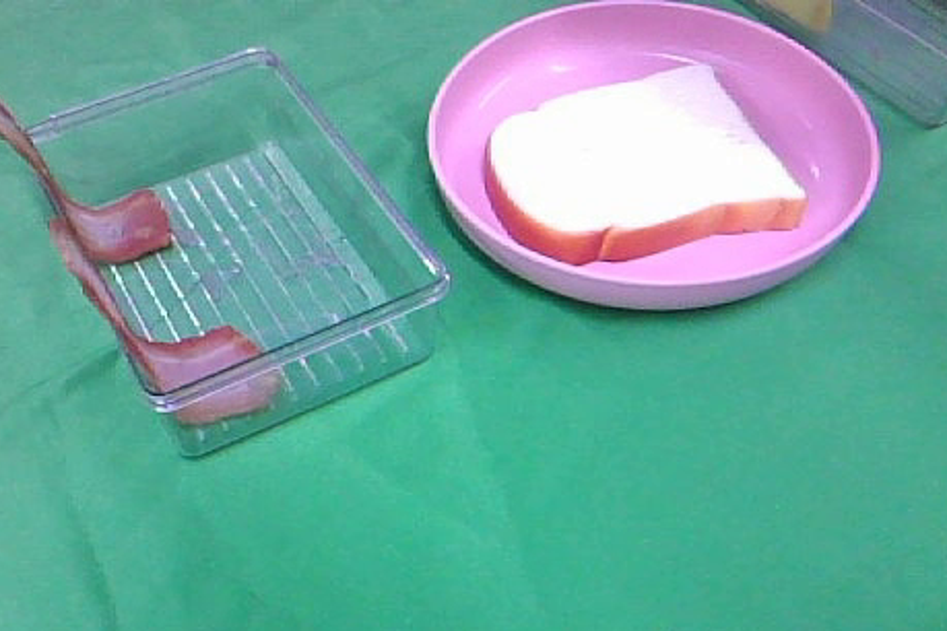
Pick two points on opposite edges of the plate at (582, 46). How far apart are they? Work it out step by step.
Actual span ≈ 20.7 cm
Opposite edges: (430, 154), (877, 154)
Span in the image = 877 - 430 = 447 px
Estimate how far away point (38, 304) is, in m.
0.486
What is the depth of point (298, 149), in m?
0.519
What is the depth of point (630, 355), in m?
0.451
